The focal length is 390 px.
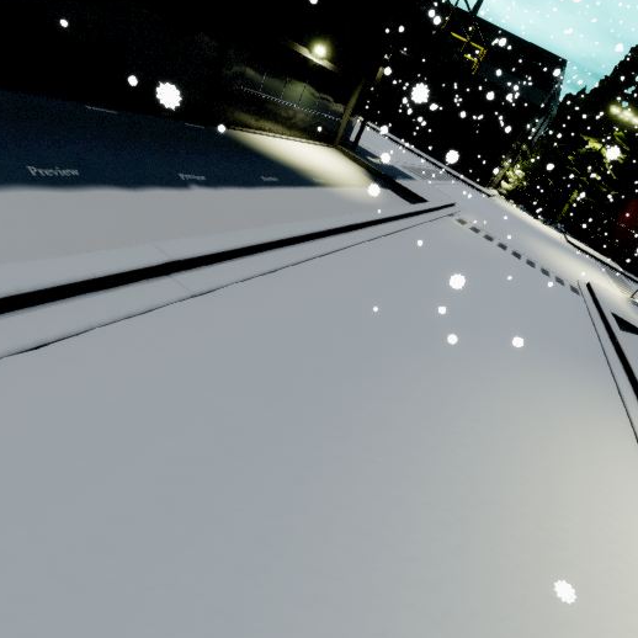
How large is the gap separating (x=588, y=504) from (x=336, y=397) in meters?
3.43

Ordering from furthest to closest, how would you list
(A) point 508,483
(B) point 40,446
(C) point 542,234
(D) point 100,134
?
(C) point 542,234
(D) point 100,134
(A) point 508,483
(B) point 40,446

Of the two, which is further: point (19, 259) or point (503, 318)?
point (503, 318)

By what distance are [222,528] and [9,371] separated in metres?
1.98

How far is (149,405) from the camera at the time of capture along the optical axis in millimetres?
3287

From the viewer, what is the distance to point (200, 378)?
3.75 m

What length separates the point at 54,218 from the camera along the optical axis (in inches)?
207

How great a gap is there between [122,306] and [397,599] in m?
3.54

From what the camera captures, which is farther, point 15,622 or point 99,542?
point 99,542

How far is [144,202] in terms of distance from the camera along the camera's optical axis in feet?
21.6

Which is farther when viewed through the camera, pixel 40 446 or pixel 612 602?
pixel 612 602

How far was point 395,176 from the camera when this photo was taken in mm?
17912

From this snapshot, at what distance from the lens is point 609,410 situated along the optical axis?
7.23 m

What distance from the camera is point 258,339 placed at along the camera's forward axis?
15.0 feet

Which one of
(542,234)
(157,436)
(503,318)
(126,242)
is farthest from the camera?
(542,234)

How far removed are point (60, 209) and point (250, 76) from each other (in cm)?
874

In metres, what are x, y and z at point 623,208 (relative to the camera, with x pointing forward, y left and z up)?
(35.75, -28.60, 10.29)

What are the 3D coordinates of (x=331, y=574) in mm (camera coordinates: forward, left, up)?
(2725, -96, -1825)

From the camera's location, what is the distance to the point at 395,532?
10.5ft

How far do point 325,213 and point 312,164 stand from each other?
11.3 ft

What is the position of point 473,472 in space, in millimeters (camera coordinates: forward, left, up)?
(4188, -1717, -1700)

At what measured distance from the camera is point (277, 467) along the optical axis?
3.27 metres

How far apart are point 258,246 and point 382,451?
3.64 metres
